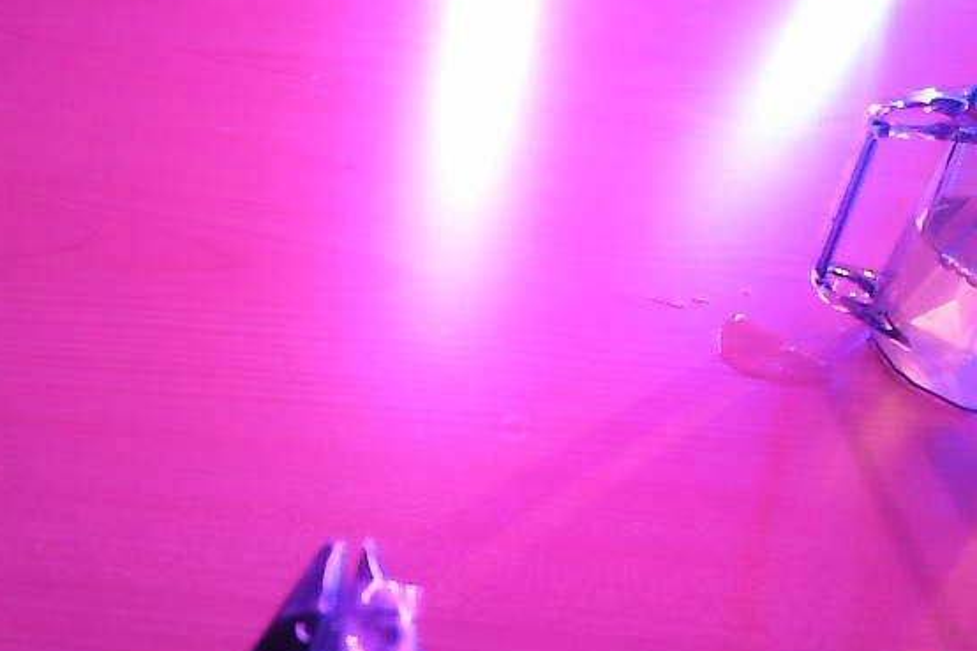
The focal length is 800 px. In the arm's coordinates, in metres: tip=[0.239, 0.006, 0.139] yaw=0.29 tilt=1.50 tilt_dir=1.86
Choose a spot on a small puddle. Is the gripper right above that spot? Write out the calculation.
Small puddle: pixel (766, 348)
Where the gripper would land: below the picture
Offset right in the picture ≈ 0.149 m
Offset up in the picture ≈ 0.188 m
Picture right, in the arm's axes = (cos(yaw), sin(yaw)) = (cos(0.29), sin(0.29)) = (0.958, 0.286)
Picture up, in the arm's axes = (-sin(yaw), cos(yaw)) = (-0.286, 0.958)
Move = offset right × picture right + offset up × picture up = 0.149 × (0.958, 0.286) + 0.188 × (-0.286, 0.958) = (0.089, 0.223) m
Target = tip + move = (0.239, 0.006) + (0.089, 0.223) = (0.328, 0.229) m
Distance to move = √(0.089² + 0.223²) = 0.240 m
Lined up (within 0.02 m)? 0.240 ≥ 0.02, so no
